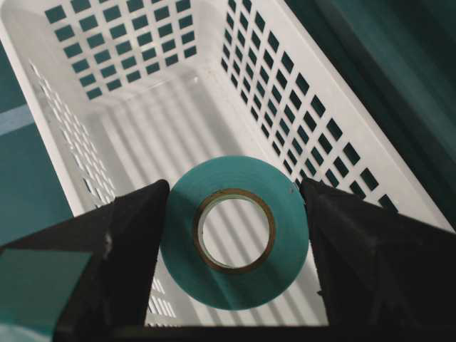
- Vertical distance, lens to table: 0.310 m
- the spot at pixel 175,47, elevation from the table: 0.031 m
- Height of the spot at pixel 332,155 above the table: 0.081 m
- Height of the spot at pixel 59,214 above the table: 0.000 m
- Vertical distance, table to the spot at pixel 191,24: 0.047 m
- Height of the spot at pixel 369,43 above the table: 0.017 m
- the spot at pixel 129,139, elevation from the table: 0.000 m
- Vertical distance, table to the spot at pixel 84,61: 0.050 m
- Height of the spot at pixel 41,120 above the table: 0.124 m
